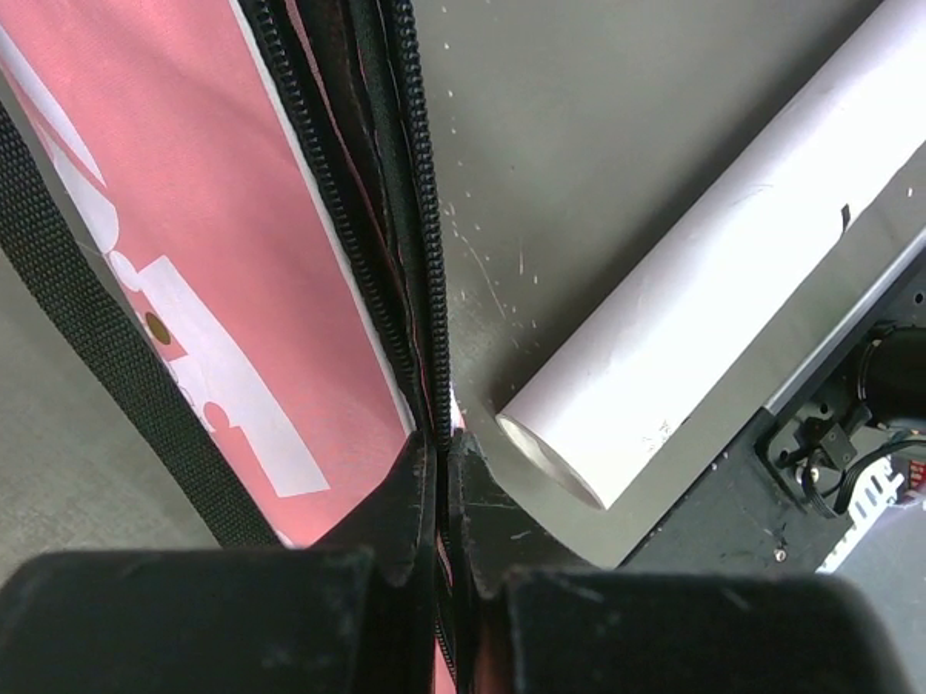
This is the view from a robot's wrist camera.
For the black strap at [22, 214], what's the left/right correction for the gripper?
left: 0.151 m
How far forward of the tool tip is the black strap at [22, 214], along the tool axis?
~0.095 m
